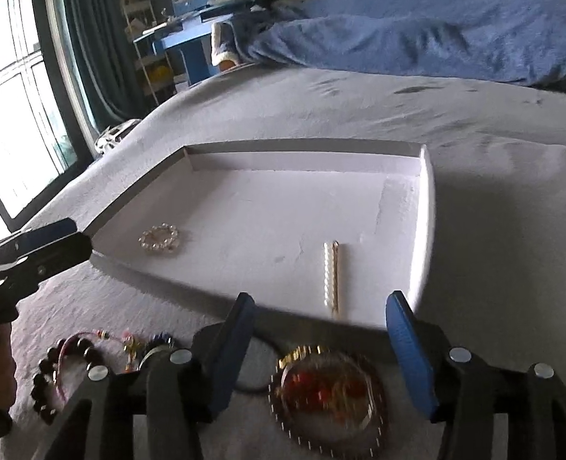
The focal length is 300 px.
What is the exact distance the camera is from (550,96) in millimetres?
439

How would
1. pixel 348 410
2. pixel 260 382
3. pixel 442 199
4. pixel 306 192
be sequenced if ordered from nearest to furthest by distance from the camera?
pixel 348 410
pixel 260 382
pixel 442 199
pixel 306 192

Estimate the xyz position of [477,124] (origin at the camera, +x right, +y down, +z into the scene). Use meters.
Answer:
(0.282, -0.157, 0.345)

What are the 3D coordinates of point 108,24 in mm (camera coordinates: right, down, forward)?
(-1270, -1391, 1402)

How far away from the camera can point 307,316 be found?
13.1 cm

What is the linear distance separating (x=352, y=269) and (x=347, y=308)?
32mm

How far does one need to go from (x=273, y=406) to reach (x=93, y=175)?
520 millimetres

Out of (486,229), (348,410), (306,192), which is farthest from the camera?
(306,192)

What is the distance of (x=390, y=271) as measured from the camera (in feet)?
0.602

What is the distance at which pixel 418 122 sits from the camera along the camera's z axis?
377 mm

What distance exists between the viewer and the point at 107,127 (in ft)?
5.547

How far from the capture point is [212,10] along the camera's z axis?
115.2 centimetres

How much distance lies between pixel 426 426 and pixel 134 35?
7.977 feet

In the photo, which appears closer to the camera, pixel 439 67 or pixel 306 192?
pixel 306 192

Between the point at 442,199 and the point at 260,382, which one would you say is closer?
the point at 260,382

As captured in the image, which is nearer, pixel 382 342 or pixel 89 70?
pixel 382 342

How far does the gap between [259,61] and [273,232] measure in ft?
2.978

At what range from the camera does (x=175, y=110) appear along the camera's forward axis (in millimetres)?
658

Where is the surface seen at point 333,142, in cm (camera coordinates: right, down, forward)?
(4.8, -8.5, 27.6)

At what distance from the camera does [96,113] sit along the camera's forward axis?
1599 mm

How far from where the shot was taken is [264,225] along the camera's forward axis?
252 millimetres

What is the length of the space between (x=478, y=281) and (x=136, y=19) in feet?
8.065

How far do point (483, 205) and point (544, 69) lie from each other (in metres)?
0.688
